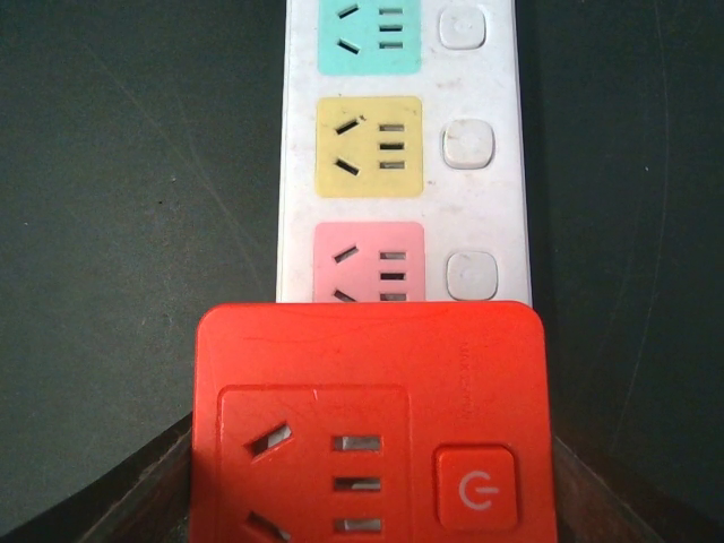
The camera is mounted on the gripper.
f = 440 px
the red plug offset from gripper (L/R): 0.1 inches to the left
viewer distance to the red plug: 2.8 inches
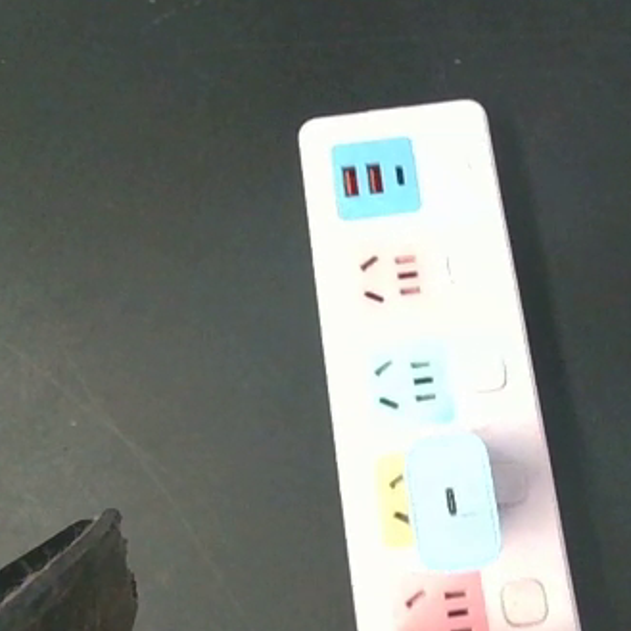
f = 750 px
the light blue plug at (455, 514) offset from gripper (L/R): 0.7 inches to the right
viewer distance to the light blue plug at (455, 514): 9.1 inches
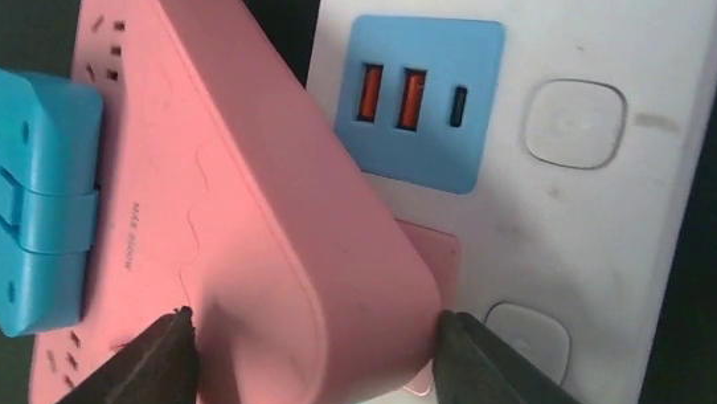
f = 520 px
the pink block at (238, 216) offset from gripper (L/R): 0.5 inches to the left
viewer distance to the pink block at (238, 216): 3.4 inches
